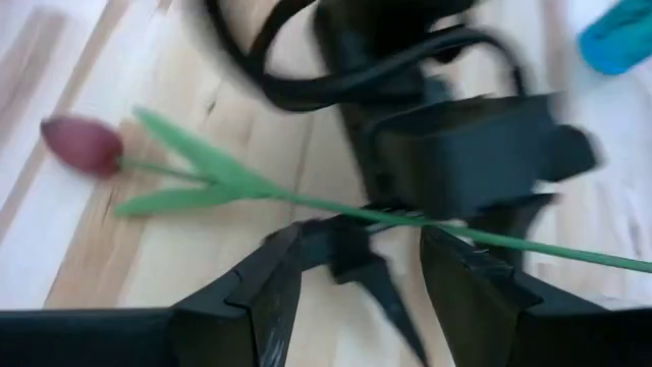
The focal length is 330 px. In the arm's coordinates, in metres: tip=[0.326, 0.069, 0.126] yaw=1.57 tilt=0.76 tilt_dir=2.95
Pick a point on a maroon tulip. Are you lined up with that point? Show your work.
Maroon tulip: at (85, 143)
Where the gripper would land if lowered vertically: (332, 265)
Offset right in the picture ≈ -0.152 m
Offset up in the picture ≈ 0.078 m
Picture right, in the arm's axes = (cos(yaw), sin(yaw)) = (cos(1.57), sin(1.57)) = (0.001, 1.000)
Picture up, in the arm's axes = (-sin(yaw), cos(yaw)) = (-1.000, 0.001)
Move = offset right * picture right + offset up * picture up = -0.152 * (0.001, 1.000) + 0.078 * (-1.000, 0.001) = (-0.078, -0.152) m
New position = tip + move = (0.326, 0.069) + (-0.078, -0.152) = (0.248, -0.083) m
Distance to move = sqrt((-0.078)^2 + (-0.152)^2) = 0.171 m
Lined up (within 0.02 m)? 0.171 >= 0.02, so no
